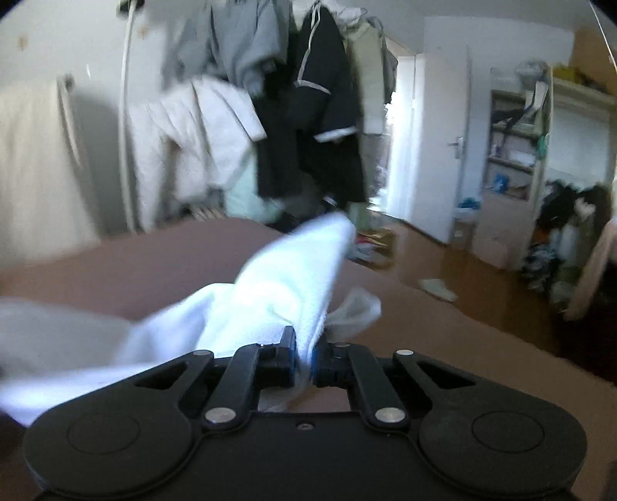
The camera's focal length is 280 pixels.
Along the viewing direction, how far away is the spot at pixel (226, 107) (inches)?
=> 38.4 inches
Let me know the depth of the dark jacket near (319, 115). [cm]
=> 118.3 centimetres
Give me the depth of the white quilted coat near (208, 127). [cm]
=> 99.3 centimetres
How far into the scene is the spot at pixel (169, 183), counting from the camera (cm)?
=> 100.0 centimetres
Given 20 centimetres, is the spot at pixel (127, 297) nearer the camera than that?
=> nope
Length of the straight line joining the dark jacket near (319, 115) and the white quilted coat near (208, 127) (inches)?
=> 20.0 inches
